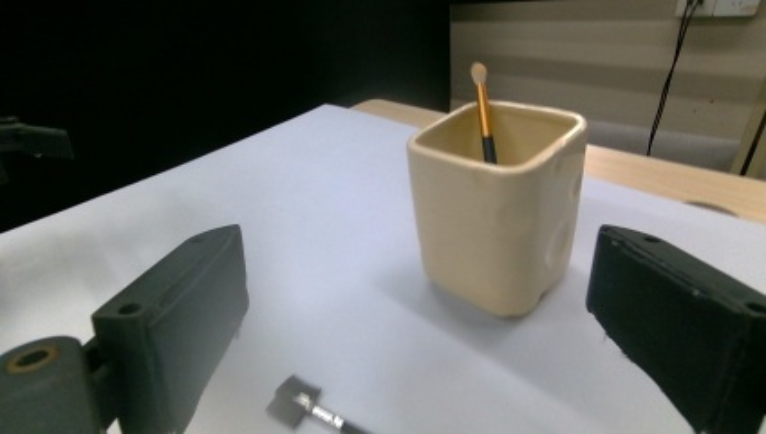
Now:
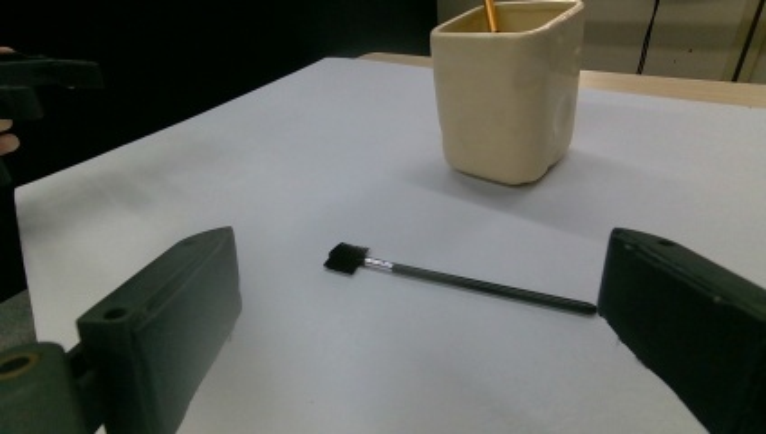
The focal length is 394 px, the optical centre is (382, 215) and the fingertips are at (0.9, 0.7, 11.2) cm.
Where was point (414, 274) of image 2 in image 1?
out of view
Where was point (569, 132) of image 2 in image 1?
[567, 256]
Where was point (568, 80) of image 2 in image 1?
[565, 206]
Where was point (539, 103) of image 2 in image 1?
[527, 241]
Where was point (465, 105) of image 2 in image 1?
[444, 228]
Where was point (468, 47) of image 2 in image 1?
[446, 172]
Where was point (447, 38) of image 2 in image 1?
[422, 156]
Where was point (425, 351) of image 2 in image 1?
out of view
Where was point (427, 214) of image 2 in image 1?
[396, 344]
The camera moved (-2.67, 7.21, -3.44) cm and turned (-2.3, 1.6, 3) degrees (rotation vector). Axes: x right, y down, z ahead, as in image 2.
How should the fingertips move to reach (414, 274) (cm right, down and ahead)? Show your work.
Same point in image 1: out of view, so can't triangulate
Depth by eye: about 24.0 cm
Right of the camera = (x - centre x) * depth / focal length = (414 - 382) * 24.0 / 394 = 1.9 cm
Down from the camera = (y - centre y) * depth / focal length = (274 - 215) * 24.0 / 394 = 3.6 cm
Offset = (right, down, depth) - fingertips = (1.9, 3.6, 24.0) - (0.9, 0.7, 11.2) = (1.0, 2.9, 12.8) cm
Between the fingers? no
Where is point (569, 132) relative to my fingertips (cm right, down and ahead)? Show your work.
Same point in image 1: (567, 256)
Lens distortion: small
With the camera's turn undone = (567, 256) rotated by (2.3, -1.6, -3) degrees = (555, 230)
Parallax in y = 230 - 132 = 98 px
Pixels from centre = 230 - 215 = 15 px
Depth = (focal length * move down - pixels from centre * move ahead) / parallax = (394 * 7.21 - 15 * (-3.44)) / 98 = (2840.74 - (-51.6)) / 98 = 2892.34 / 98 = 29.5 cm
Right of the camera: about 14.2 cm
Down from the camera: about -6.2 cm
Offset = (right, down, depth) - fingertips = (14.2, -6.2, 29.5) - (0.9, 0.7, 11.2) = (13.3, -6.9, 18.3) cm
Between the fingers? no
